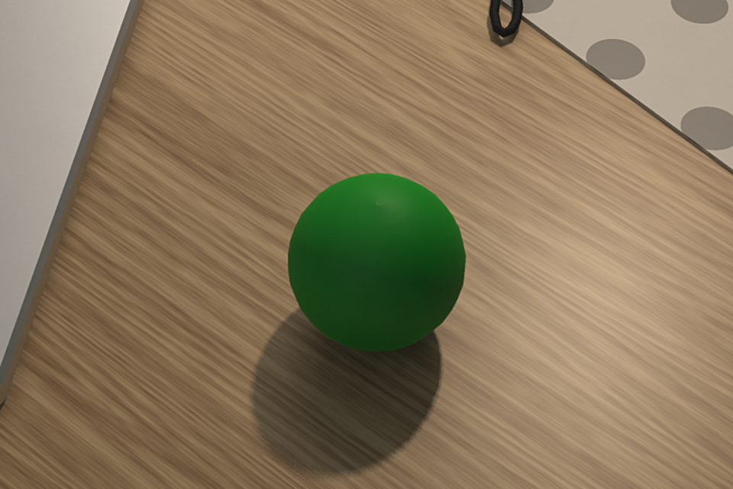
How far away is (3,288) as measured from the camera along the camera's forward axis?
0.61 meters

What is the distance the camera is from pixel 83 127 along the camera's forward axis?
658mm

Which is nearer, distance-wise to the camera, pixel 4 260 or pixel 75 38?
pixel 4 260

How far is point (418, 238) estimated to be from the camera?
576 mm

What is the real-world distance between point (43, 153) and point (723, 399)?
0.24m

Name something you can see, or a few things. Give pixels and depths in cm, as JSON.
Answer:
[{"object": "ball", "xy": [376, 262], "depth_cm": 57.2}]

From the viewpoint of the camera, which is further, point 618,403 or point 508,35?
point 508,35

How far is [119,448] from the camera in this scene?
23.02 inches

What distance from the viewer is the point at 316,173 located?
66.3 centimetres

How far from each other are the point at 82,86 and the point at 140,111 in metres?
0.02

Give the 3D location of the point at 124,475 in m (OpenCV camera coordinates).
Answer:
(-0.074, 0.071, 0.578)

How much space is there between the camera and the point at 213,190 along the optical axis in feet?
2.15

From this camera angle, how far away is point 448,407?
0.60m

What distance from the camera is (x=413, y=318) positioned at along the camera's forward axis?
1.905 ft

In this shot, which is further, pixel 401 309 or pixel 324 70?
pixel 324 70

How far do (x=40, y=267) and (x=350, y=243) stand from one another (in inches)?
4.39

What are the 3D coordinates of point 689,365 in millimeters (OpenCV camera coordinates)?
(105, 39, 613)

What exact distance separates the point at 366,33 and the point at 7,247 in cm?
17.0
